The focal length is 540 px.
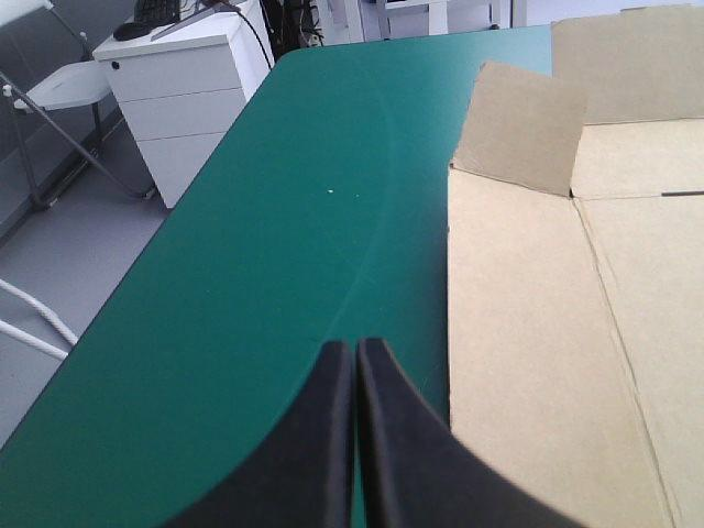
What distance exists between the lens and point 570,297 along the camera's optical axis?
0.343 meters

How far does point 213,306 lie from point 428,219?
17.5 centimetres

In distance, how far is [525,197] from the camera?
1.378 feet

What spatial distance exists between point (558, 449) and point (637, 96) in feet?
1.115

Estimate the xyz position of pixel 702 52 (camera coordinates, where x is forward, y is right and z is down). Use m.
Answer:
(0.467, 0.301, -0.157)

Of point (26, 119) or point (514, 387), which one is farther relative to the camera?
point (26, 119)

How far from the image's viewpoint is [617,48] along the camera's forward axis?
0.476m

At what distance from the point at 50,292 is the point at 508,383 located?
170.2cm

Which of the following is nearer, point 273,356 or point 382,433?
point 382,433

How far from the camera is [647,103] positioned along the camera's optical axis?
47.7 centimetres

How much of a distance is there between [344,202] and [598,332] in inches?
8.78

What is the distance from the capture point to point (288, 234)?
0.441 meters

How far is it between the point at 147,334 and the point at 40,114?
5.543ft

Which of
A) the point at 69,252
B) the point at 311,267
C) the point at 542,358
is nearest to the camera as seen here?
the point at 542,358

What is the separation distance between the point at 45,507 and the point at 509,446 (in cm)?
24.9

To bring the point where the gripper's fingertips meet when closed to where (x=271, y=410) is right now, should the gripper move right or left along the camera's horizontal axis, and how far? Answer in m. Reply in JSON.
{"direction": "left", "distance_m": 0.046}

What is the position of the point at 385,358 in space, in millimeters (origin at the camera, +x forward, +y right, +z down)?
(106, 7, 24)

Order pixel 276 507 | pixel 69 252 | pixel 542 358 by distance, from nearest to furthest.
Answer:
pixel 276 507, pixel 542 358, pixel 69 252

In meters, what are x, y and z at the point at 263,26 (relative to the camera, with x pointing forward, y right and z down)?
(1.736, -0.267, -0.667)

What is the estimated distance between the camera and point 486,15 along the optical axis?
8.336ft

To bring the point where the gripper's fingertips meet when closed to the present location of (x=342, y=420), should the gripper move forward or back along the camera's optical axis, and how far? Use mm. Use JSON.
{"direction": "back", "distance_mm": 36}

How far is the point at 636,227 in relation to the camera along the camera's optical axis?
15.01 inches

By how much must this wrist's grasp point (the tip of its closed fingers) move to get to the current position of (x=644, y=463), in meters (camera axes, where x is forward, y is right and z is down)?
(0.141, 0.139, 0.076)

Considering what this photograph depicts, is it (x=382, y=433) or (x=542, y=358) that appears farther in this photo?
(x=542, y=358)

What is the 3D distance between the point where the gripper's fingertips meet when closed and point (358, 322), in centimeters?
23.9

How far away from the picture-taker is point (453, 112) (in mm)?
547

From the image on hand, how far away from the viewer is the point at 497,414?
0.956 feet
